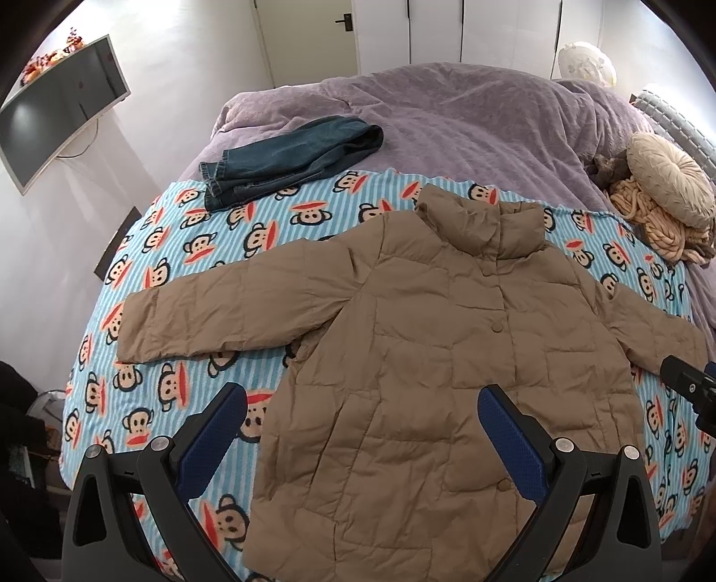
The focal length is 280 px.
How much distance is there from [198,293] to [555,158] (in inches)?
37.70

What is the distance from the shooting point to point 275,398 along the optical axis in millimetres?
296

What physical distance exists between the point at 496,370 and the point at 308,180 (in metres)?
0.510

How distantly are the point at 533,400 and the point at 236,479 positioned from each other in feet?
1.250

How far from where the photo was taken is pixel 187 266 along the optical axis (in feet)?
1.460

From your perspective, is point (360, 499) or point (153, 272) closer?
point (360, 499)

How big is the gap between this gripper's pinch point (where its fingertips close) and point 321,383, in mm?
190

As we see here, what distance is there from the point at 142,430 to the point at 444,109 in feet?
3.763

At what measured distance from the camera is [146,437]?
0.292 meters

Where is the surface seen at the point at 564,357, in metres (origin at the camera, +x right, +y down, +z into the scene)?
(0.286, 0.073, 0.301)

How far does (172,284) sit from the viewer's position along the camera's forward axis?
407 mm

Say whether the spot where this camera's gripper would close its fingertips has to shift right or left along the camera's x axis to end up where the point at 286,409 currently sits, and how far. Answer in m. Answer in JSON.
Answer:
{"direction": "left", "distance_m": 0.080}

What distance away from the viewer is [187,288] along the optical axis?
15.69 inches

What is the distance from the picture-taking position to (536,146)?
58.7 centimetres

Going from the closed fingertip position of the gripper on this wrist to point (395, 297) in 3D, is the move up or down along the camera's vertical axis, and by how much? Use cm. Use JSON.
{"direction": "up", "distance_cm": 4.4}

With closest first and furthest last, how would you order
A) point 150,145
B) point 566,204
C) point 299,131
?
point 566,204
point 299,131
point 150,145

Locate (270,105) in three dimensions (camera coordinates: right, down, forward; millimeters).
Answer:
(-290, -650, 697)

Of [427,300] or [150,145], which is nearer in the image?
[427,300]

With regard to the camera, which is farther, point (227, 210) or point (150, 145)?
point (150, 145)

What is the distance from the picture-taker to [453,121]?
70.3 centimetres

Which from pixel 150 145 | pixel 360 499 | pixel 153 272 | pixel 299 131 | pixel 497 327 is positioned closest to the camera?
pixel 360 499

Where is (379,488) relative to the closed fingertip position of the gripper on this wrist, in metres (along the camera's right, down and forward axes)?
(0.022, 0.155, 0.108)

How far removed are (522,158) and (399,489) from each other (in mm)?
824

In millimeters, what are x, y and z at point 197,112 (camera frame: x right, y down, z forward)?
(-1112, -1328, 1312)

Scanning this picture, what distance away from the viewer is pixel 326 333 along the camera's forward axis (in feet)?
1.123

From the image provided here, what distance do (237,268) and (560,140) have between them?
0.907m

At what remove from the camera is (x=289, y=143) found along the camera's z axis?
23.63 inches
